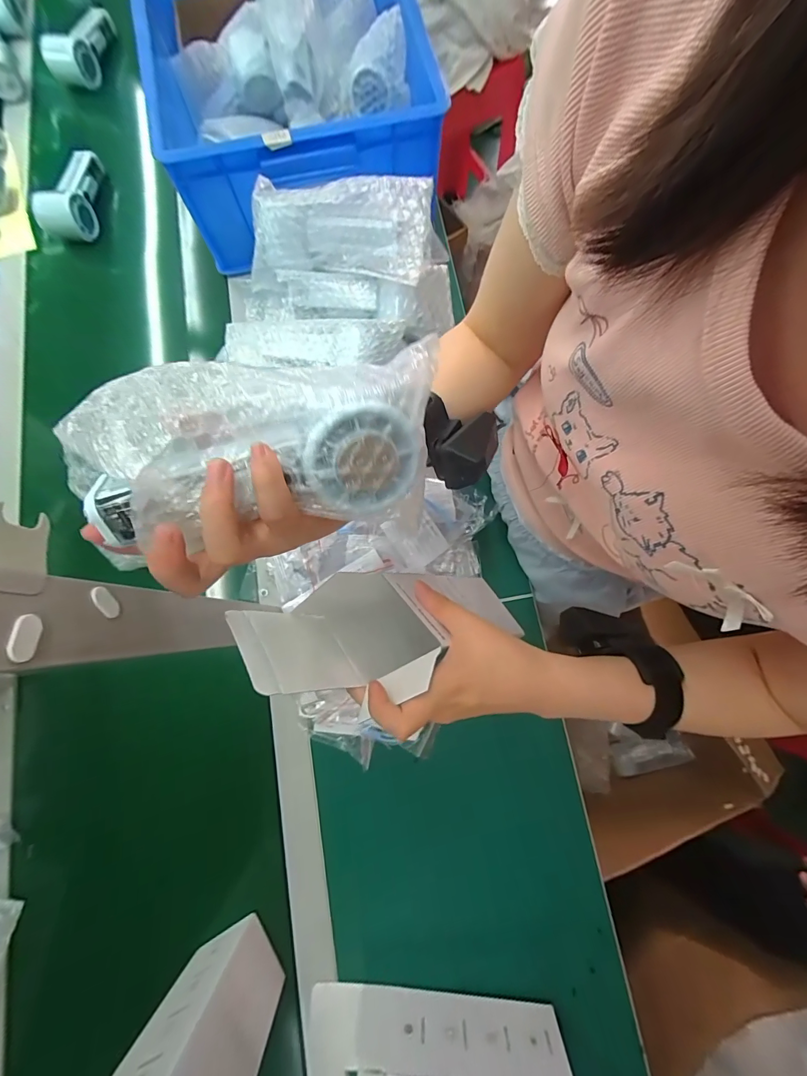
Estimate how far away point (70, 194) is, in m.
0.586
